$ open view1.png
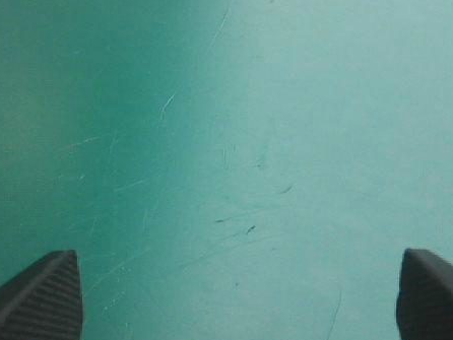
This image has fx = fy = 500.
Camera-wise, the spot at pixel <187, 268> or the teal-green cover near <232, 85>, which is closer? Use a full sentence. Weighing the spot at pixel <187, 268> against the teal-green cover near <232, 85> for camera distance, the nearer is the spot at pixel <187, 268>.
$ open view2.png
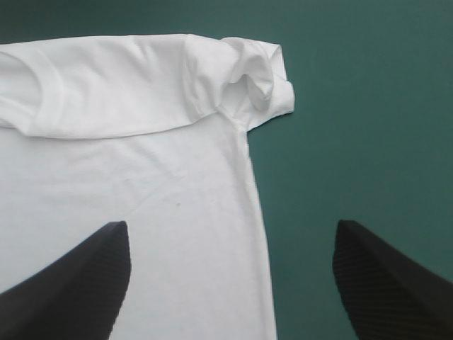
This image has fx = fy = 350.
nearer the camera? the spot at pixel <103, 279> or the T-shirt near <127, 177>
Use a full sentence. Weighing the spot at pixel <103, 279> against the T-shirt near <127, 177> for camera distance, the nearer is the spot at pixel <103, 279>.
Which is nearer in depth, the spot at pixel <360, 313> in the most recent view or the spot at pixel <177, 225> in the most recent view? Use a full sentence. The spot at pixel <360, 313> in the most recent view and the spot at pixel <177, 225> in the most recent view differ in depth, and the closer of them is the spot at pixel <360, 313> in the most recent view.
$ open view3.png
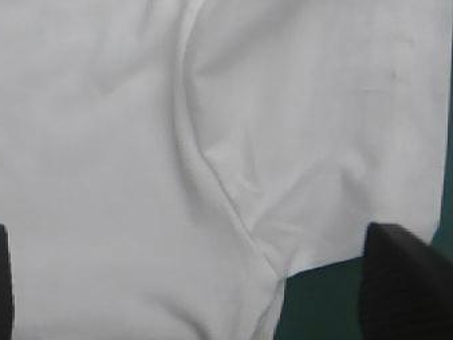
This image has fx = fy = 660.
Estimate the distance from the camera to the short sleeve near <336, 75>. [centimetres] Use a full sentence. The camera sees the short sleeve near <336, 75> at a depth of 27.9 centimeters.
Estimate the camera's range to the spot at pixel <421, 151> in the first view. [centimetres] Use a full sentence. The depth of the spot at pixel <421, 151> in the first view is 30.7 centimeters.
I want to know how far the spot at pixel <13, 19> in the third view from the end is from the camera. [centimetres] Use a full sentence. The camera is separated from the spot at pixel <13, 19> in the third view from the end by 37.6 centimeters.
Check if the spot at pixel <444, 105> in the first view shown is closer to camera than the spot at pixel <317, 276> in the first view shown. No
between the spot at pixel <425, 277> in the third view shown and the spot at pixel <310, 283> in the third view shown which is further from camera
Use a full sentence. Between the spot at pixel <310, 283> in the third view shown and the spot at pixel <425, 277> in the third view shown, the one that lies farther from the camera is the spot at pixel <310, 283> in the third view shown.
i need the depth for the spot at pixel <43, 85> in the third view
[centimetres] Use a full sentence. The range from the camera to the spot at pixel <43, 85> in the third view is 28.8 centimeters.
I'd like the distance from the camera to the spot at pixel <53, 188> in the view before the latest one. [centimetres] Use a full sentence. Relative to the camera, the spot at pixel <53, 188> in the view before the latest one sits at a depth of 38.6 centimeters.
